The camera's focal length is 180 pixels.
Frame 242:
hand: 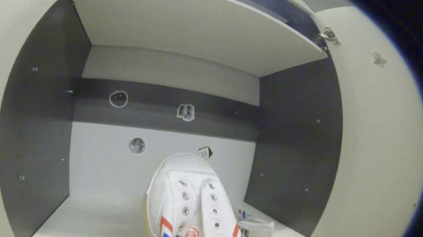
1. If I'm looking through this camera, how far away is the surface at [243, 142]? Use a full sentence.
The image puts the surface at [243, 142] at a depth of 674 mm.
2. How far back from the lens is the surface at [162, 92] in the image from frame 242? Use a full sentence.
The surface at [162, 92] in the image from frame 242 sits 542 mm from the camera.
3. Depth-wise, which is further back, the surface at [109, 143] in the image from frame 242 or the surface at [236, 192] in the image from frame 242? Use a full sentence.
Out of the surface at [109, 143] in the image from frame 242 and the surface at [236, 192] in the image from frame 242, the one further from the camera is the surface at [236, 192] in the image from frame 242.
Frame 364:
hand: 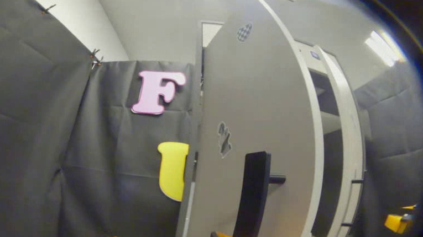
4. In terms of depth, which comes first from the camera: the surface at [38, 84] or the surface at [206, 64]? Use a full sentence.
Between the surface at [38, 84] and the surface at [206, 64], the one that comes first in depth is the surface at [206, 64].
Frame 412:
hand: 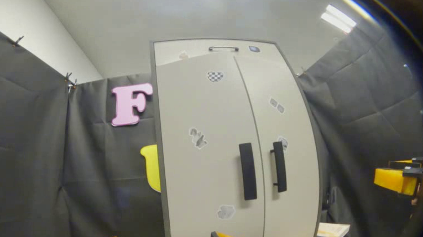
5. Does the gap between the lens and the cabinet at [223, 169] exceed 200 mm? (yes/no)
Yes.
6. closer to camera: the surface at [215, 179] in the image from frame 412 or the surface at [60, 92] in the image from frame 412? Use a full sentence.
Looking at the surface at [215, 179] in the image from frame 412 and the surface at [60, 92] in the image from frame 412, what sits nearer the lens is the surface at [215, 179] in the image from frame 412.
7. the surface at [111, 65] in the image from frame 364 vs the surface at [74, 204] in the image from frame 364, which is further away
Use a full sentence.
Between the surface at [111, 65] in the image from frame 364 and the surface at [74, 204] in the image from frame 364, the greater distance from the camera belongs to the surface at [111, 65] in the image from frame 364.
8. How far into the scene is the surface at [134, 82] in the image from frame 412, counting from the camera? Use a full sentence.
The surface at [134, 82] in the image from frame 412 has a depth from the camera of 1362 mm.
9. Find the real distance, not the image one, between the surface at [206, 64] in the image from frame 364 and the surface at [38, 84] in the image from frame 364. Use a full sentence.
A string stretched from the surface at [206, 64] in the image from frame 364 to the surface at [38, 84] in the image from frame 364 would measure 853 mm.
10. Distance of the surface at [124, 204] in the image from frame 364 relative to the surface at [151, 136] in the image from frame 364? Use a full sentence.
The surface at [151, 136] in the image from frame 364 and the surface at [124, 204] in the image from frame 364 are 477 mm apart.
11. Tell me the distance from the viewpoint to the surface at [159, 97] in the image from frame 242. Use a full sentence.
Along the camera's viewing axis, the surface at [159, 97] in the image from frame 242 is 536 mm out.
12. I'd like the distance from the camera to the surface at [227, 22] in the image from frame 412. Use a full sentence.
The surface at [227, 22] in the image from frame 412 appears at a camera distance of 2467 mm.
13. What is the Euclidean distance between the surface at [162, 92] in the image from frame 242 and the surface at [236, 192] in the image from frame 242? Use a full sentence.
A straight line from the surface at [162, 92] in the image from frame 242 to the surface at [236, 192] in the image from frame 242 would be 531 mm long.
